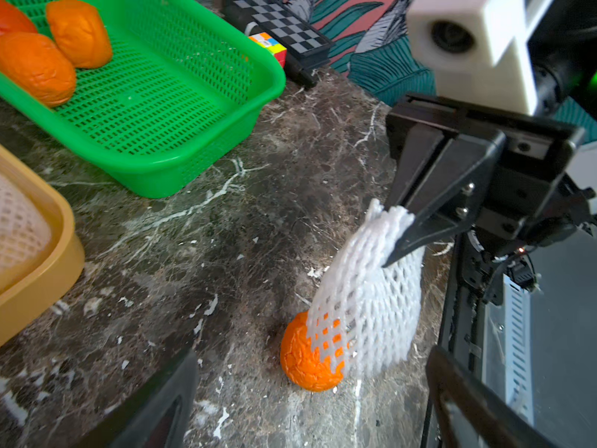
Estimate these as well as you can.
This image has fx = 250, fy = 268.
Q: i need the depth for point (136, 84)
Use mm.
A: About 380 mm
Q: Which is nearer to us in this shot, the orange at pixel (307, 360) or point (517, 358)?
A: The orange at pixel (307, 360)
Q: Does point (531, 93) fall at a range of less than 180 mm from the camera?
A: Yep
Q: What distance separates point (376, 192) from point (214, 37), in mm?
A: About 328 mm
Q: What's the camera depth reading for point (376, 192), in mm?
A: About 415 mm
